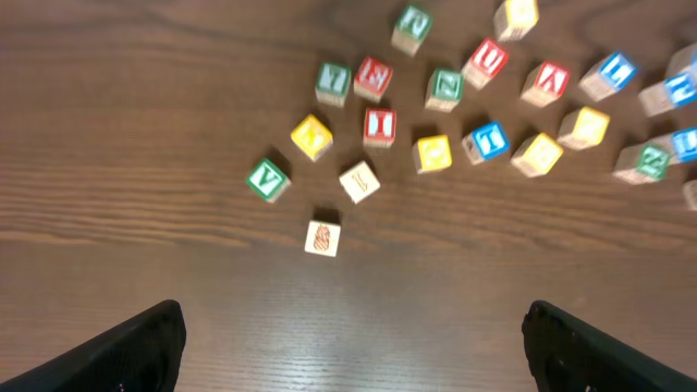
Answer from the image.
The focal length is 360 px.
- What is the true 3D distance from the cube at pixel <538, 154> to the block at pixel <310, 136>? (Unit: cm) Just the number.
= 22.7
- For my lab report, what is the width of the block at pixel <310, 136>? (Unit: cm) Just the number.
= 3.6
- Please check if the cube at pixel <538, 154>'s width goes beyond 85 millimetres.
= No
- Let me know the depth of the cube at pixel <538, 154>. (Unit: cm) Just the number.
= 35.2
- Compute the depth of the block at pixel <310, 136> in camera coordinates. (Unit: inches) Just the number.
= 13.6
